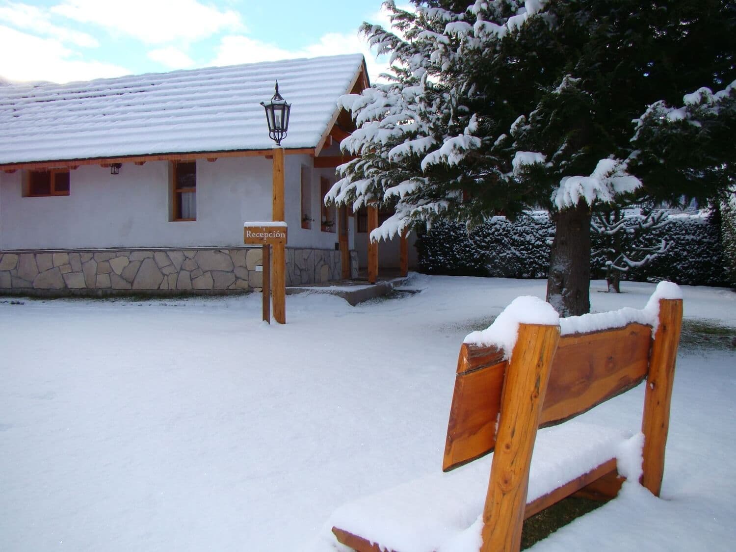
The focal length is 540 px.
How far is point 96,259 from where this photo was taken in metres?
11.1

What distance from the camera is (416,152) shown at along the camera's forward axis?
224 inches

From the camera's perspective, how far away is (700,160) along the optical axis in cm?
497

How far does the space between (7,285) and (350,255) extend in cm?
783

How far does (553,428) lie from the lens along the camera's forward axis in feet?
9.77

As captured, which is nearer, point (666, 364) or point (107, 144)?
point (666, 364)

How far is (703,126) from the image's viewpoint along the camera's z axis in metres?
4.92

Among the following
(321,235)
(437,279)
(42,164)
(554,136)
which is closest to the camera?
(554,136)

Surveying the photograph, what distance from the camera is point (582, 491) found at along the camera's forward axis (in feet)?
8.23

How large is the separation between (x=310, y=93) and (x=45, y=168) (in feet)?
18.1

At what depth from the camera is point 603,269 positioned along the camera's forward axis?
544 inches

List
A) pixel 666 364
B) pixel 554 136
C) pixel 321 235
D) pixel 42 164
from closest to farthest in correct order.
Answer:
pixel 666 364
pixel 554 136
pixel 42 164
pixel 321 235

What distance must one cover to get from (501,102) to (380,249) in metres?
13.4

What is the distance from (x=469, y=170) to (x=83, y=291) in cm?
887

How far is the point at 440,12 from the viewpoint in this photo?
5.98m

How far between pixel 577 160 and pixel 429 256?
1064 centimetres

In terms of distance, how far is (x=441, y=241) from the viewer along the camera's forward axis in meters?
15.9

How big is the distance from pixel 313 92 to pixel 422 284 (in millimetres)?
5618

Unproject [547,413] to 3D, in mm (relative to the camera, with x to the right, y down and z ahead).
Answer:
(537, 413, 1629)

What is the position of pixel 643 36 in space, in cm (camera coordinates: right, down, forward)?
(278, -242, 548)

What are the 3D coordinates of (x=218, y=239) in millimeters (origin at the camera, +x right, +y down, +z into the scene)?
(-2963, -720, 10789)

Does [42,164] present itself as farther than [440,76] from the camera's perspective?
Yes
